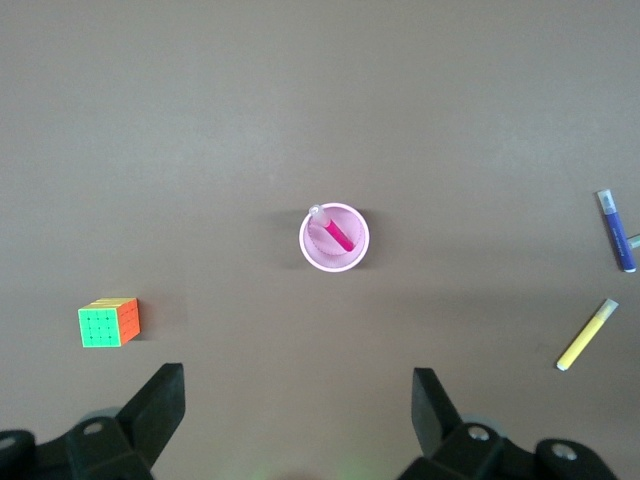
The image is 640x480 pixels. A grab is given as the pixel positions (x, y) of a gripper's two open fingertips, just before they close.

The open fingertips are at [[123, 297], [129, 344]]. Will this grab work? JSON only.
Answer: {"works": true}

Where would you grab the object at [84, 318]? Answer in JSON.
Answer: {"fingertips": [[92, 299], [134, 340]]}

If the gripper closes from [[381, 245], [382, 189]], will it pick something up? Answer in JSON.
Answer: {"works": false, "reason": "misses"}

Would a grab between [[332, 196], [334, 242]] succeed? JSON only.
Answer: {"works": true}

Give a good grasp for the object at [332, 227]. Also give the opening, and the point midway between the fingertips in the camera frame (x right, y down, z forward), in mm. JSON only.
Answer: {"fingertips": [[308, 204], [372, 220]], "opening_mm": 87, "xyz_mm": [24, -43, 518]}

